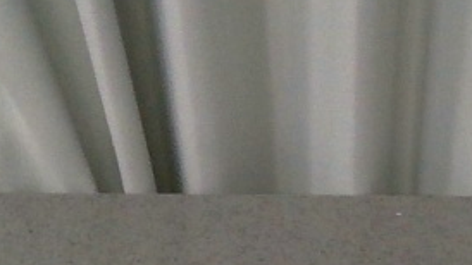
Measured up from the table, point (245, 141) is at 3.1 cm.
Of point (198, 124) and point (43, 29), point (43, 29) is higher.
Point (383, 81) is 10.1 cm above the table.
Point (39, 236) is 0.0 cm above the table.
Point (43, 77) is 11.6 cm above the table.
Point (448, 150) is 2.7 cm above the table.
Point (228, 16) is 15.6 cm above the table.
